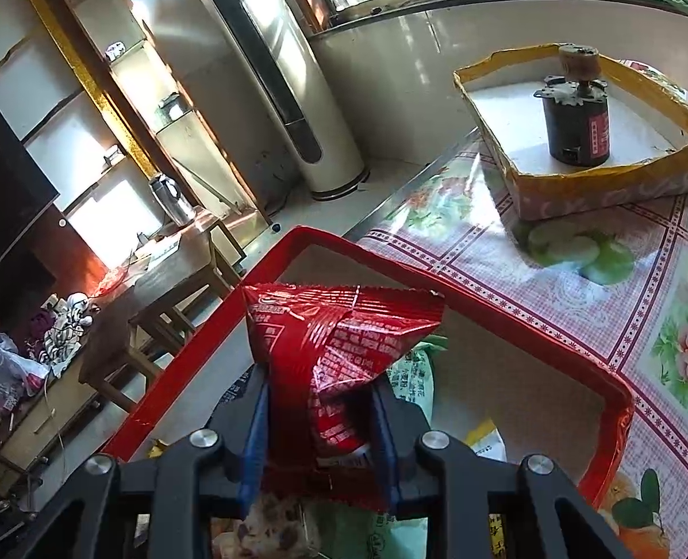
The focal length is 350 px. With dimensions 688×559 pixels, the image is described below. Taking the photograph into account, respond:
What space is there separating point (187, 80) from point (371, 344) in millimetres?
1900

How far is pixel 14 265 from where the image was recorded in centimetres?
126.3

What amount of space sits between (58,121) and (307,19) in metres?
1.391

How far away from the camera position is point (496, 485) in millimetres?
66

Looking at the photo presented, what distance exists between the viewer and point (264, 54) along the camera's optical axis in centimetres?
139.4

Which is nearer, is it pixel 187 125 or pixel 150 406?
pixel 150 406

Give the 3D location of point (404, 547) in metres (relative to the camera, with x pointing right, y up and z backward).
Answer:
(0.022, -0.086, -0.089)

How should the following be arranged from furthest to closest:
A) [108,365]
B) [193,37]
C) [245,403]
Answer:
[193,37] → [108,365] → [245,403]

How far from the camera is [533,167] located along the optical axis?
0.246 metres

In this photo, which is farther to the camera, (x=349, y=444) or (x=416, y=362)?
(x=416, y=362)

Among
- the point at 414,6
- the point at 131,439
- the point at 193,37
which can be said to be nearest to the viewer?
the point at 131,439

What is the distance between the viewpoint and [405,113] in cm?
161.4

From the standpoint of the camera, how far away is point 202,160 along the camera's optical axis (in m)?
1.743

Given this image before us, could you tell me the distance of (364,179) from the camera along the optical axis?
197.3 centimetres

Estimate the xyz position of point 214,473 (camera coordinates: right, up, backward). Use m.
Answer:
(-0.028, -0.043, -0.067)

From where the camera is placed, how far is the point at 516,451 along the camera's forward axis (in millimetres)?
121

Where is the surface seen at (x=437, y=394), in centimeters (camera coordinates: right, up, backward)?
(4.2, -5.0, -14.8)

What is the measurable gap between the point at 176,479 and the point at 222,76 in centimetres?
197.3

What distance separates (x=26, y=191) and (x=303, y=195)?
160.3 centimetres

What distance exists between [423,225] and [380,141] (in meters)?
1.834

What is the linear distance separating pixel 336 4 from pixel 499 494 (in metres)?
2.087

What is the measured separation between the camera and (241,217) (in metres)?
1.978

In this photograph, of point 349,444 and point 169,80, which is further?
point 169,80
